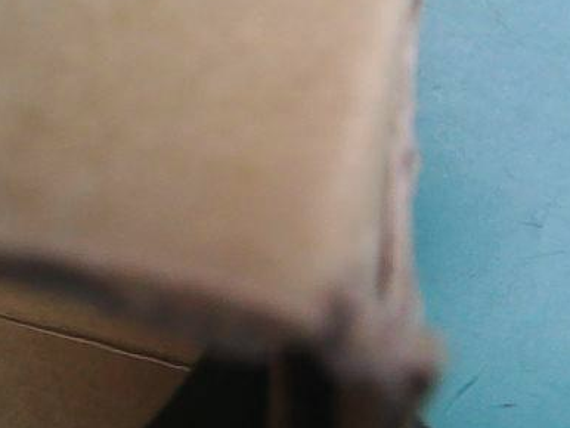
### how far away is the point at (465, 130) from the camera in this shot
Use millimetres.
~211 mm

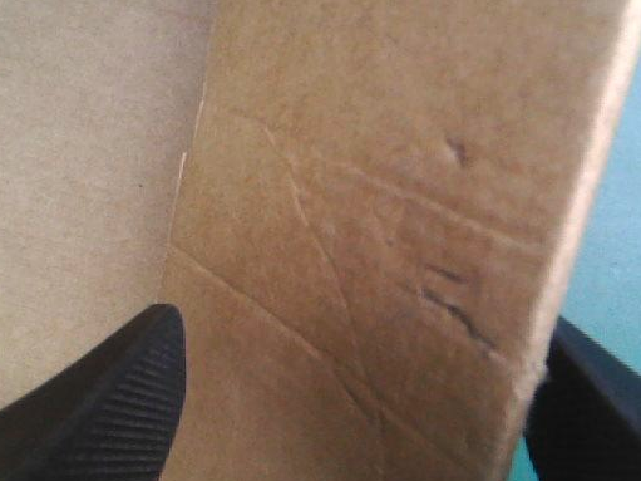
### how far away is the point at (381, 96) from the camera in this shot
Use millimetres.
~105 mm

